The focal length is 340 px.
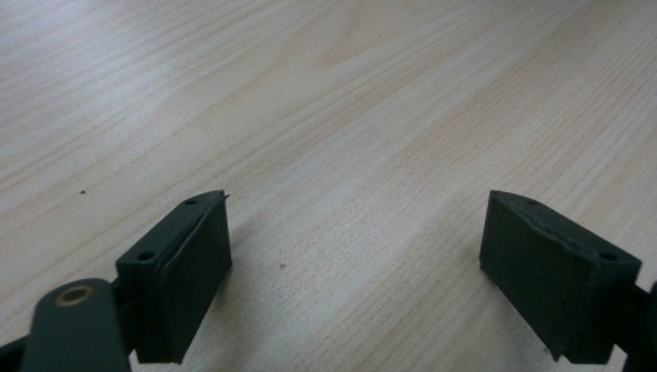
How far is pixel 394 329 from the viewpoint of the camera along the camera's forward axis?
9.5 centimetres

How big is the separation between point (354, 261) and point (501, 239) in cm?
4.2

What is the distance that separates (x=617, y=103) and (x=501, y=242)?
106 mm

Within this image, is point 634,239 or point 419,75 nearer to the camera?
point 634,239

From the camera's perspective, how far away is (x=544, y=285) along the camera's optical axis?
69 millimetres

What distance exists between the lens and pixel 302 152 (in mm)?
124

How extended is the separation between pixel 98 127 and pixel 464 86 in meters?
0.148

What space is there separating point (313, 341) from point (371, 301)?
0.065ft

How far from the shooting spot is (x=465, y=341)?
0.093 m

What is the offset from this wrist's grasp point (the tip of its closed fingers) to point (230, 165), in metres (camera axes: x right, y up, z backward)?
(-0.045, 0.015, -0.008)

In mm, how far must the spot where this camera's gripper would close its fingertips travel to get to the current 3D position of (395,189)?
15

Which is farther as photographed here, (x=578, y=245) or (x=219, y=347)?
(x=219, y=347)

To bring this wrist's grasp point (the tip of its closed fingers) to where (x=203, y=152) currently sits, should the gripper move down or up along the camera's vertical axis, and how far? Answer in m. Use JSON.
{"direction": "up", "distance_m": 0.020}

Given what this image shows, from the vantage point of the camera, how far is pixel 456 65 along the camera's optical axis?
147 mm

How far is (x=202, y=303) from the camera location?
7.5cm

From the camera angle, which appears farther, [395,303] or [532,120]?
[532,120]

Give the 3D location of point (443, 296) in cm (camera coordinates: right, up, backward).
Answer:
(3.4, -3.3, -9.9)

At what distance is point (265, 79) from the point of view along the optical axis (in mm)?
143

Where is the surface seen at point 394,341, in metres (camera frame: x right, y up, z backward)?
(0.018, -0.043, -0.093)

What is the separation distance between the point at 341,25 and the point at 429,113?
65 mm

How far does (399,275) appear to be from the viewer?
0.102 m

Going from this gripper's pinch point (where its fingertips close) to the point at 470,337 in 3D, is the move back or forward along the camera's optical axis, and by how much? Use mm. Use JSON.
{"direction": "back", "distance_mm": 20}

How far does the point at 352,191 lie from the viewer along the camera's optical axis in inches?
4.57

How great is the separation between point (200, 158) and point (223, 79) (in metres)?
0.040

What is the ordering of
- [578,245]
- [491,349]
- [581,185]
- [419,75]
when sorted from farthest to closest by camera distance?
[419,75], [581,185], [491,349], [578,245]

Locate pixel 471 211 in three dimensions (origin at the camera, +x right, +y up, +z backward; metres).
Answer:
(0.048, -0.008, -0.113)

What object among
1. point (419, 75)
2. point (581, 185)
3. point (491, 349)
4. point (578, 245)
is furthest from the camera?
point (419, 75)
